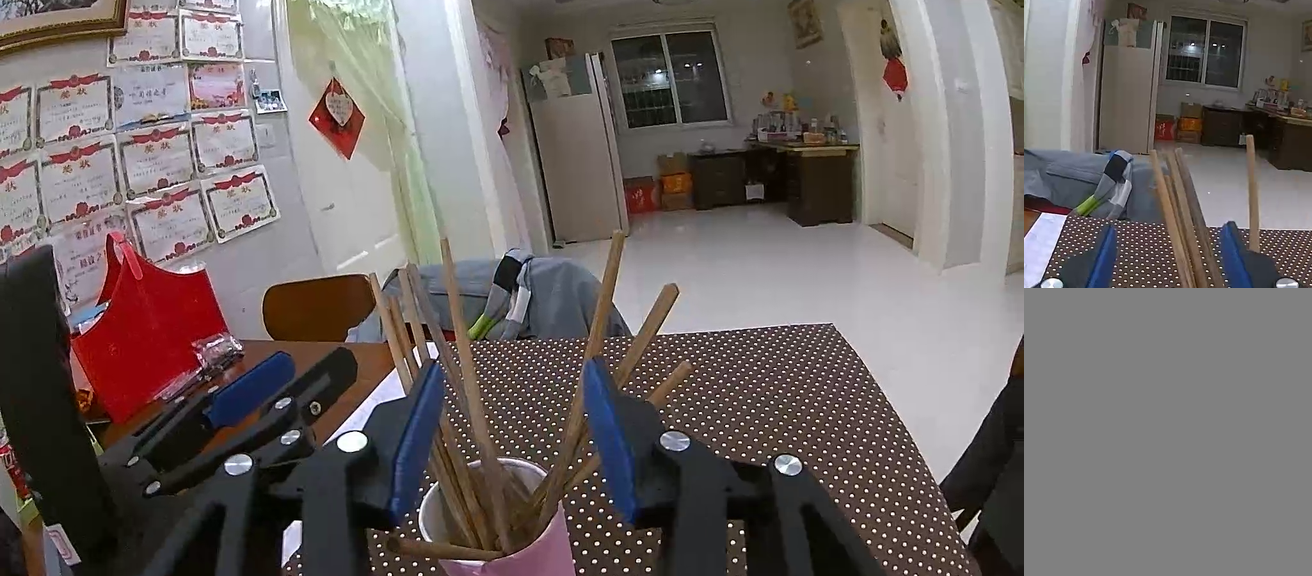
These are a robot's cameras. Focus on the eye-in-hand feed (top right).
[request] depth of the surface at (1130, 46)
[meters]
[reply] 3.397 m
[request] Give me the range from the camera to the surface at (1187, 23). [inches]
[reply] 176.5 in
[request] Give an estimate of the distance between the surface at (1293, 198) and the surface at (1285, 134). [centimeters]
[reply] 111.5 cm
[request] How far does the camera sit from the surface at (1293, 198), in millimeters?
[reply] 2557 mm
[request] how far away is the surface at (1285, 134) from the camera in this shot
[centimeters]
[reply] 342.0 cm
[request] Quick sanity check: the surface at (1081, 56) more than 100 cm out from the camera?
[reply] Yes
